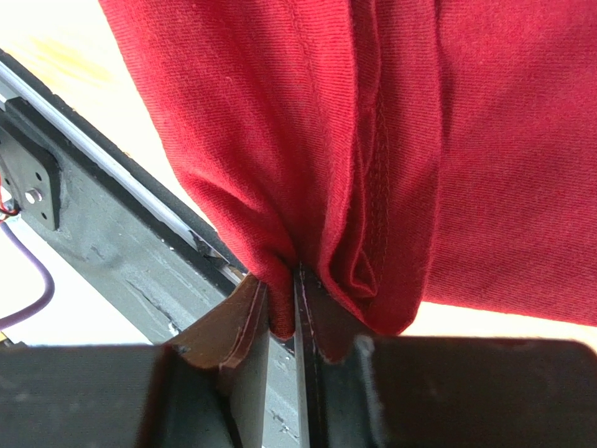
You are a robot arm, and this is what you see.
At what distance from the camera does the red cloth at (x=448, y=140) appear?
4.3 inches

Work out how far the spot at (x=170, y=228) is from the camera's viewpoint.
9.0 inches

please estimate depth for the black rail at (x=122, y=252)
10.0 inches

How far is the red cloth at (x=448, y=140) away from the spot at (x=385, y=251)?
1.6 inches

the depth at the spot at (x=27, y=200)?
10.8 inches

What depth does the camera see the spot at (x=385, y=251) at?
5.2 inches

